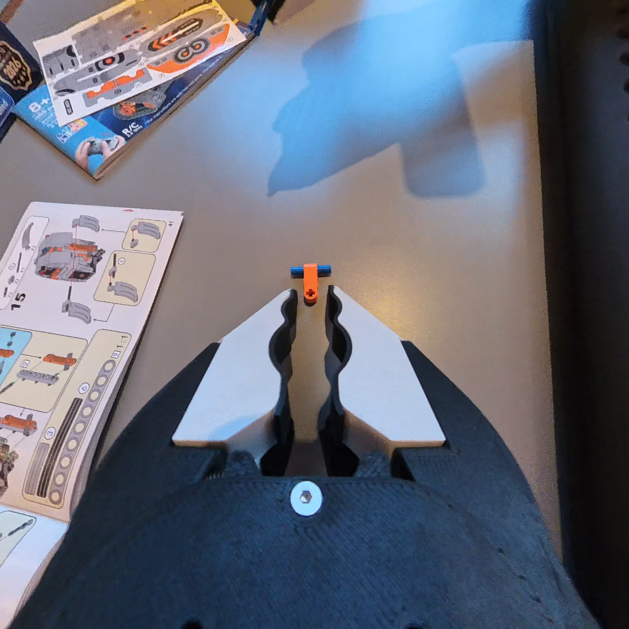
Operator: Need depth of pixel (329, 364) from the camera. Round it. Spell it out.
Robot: fourteen centimetres
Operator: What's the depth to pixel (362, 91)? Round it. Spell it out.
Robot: twenty centimetres
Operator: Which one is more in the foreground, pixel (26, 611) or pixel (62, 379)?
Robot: pixel (26, 611)
